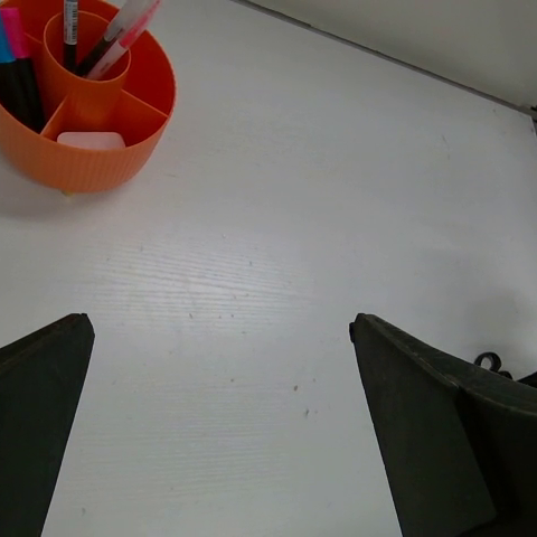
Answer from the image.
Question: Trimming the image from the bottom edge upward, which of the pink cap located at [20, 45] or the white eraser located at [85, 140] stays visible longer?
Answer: the pink cap

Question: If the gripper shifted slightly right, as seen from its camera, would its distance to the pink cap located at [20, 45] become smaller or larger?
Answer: larger

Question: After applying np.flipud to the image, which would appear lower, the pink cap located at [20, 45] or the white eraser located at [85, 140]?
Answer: the pink cap

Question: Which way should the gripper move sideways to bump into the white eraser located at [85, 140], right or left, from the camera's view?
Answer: left

